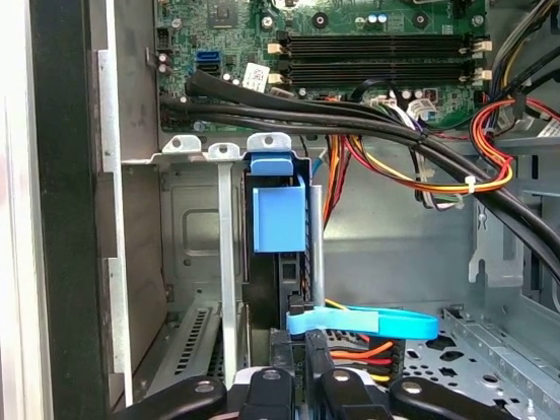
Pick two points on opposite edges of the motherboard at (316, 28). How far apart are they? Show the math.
Actual size ≈ 24.4 cm
Opposite edges: (155, 28), (485, 28)
Size in the image = 485 - 155 = 330 px
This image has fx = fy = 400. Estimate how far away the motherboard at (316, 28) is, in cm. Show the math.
Depth = focal length · actual size / size in the image = 400 · 24.4 / 330 = 29.6 cm
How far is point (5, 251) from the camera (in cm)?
31.7
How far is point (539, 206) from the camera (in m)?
0.248
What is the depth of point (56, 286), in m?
0.142
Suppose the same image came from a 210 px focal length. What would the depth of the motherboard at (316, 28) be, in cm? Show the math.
Depth = focal length · actual size / size in the image = 210 · 24.4 / 330 = 15.5 cm
